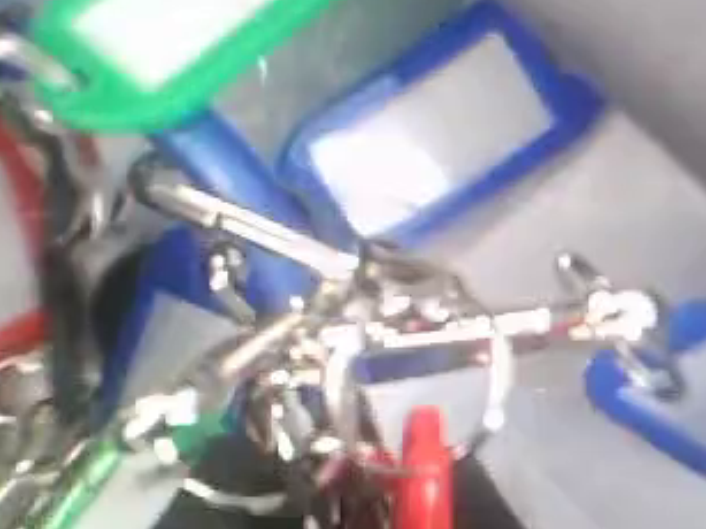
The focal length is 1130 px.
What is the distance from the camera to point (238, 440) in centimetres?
11.5

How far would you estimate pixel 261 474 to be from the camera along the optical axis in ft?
0.35

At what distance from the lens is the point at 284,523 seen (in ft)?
0.34

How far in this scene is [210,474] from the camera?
106 millimetres

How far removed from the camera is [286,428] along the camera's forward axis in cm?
10.6

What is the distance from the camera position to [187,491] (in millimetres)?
102
